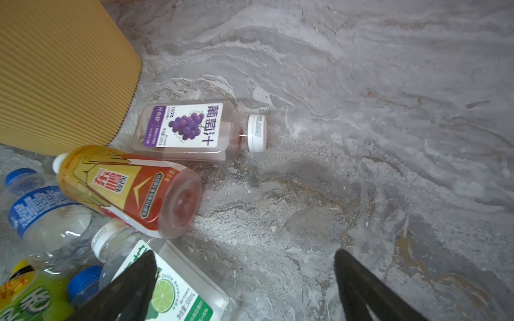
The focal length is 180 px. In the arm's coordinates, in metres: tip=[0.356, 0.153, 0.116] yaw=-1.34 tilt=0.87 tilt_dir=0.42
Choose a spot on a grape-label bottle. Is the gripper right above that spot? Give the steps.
Grape-label bottle: pixel (189, 128)
Going straight down, the gripper lands at: (263, 246)
Offset right in the image ≈ -0.076 m
Offset up in the image ≈ 0.118 m
Image right, in the arm's axes = (cos(yaw), sin(yaw)) = (cos(-1.34), sin(-1.34)) = (0.229, -0.973)
Image up, in the arm's axes = (-sin(yaw), cos(yaw)) = (0.973, 0.229)
Move = offset right × image right + offset up × image up = -0.076 × (0.229, -0.973) + 0.118 × (0.973, 0.229) = (0.097, 0.101) m
New position = tip + move = (0.356, 0.153) + (0.097, 0.101) = (0.453, 0.254) m
Distance to move = √(0.097² + 0.101²) = 0.140 m
Lined up (within 0.02 m)? 0.140 ≥ 0.02, so no
